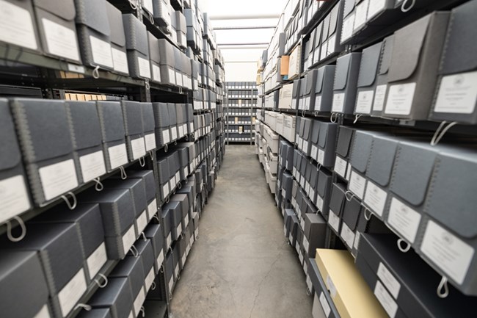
the white label on box at (x=447, y=251) z distance from camera = 44.5 centimeters
the cardboard box flap at (x=408, y=48) span = 16.2 centimeters
lens-to-gray archive box at (x=415, y=67) distance = 52.2 centimeters
width of the gray archive box at (x=415, y=67) = 10.2 centimeters
the white label on box at (x=447, y=251) end-to-end length = 11.1 centimeters
measured depth of the cardboard box flap at (x=408, y=48) = 54.5 centimeters
